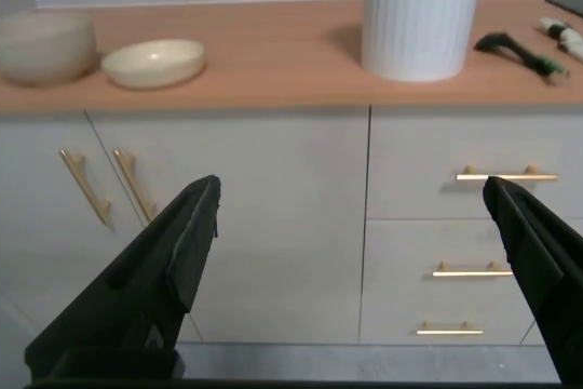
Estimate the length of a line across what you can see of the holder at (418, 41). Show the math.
Physical size ≈ 13.1 cm
Endpoints: (362, 41), (468, 41)
Apparent size = 468 − 362 = 106 px
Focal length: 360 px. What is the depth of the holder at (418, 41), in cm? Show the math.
Distance from the camera = focal length × physical size / apparent size = 360 × 13.1 / 106 = 44.5 cm
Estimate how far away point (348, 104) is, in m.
0.435
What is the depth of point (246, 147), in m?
0.495
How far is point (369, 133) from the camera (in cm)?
47.5
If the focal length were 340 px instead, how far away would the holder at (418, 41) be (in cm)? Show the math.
Distance from the camera = focal length × physical size / apparent size = 340 × 13.1 / 106 = 42.0 cm
